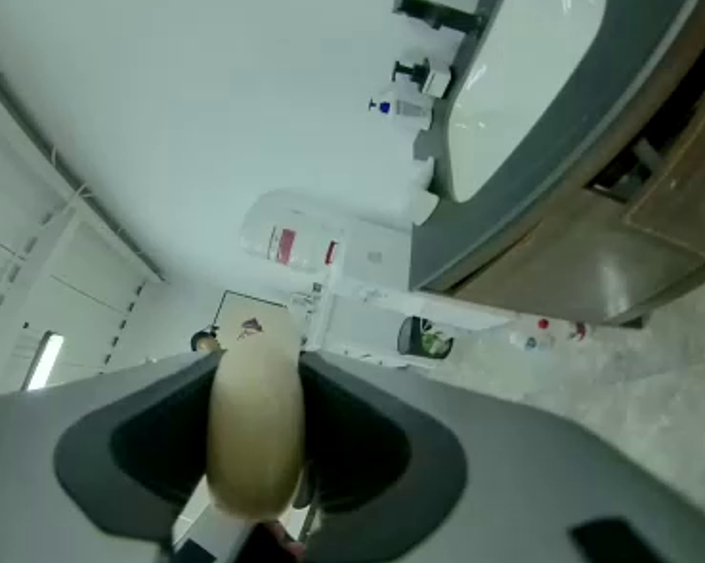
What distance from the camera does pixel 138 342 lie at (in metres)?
3.030

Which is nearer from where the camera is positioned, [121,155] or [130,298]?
[121,155]

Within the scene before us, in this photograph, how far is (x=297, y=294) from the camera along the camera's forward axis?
236.8cm

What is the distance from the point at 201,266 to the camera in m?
2.517

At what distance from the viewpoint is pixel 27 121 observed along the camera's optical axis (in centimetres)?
82.4

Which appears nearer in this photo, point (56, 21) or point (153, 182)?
point (56, 21)

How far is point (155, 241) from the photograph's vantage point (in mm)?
2210

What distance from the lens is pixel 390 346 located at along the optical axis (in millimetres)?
1925

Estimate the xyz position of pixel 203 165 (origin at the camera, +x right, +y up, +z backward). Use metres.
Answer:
(-0.650, 0.512, -1.090)

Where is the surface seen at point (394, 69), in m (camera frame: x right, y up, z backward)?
(0.131, 0.495, -0.596)

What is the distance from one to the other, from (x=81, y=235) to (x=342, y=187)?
2434 mm

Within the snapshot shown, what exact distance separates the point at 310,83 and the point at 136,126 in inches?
33.00

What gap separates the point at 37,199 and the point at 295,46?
214.9cm

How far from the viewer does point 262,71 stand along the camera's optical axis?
652 millimetres

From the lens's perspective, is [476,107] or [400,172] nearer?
[476,107]

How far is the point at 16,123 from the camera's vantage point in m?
0.699

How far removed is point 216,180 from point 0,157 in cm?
149.2
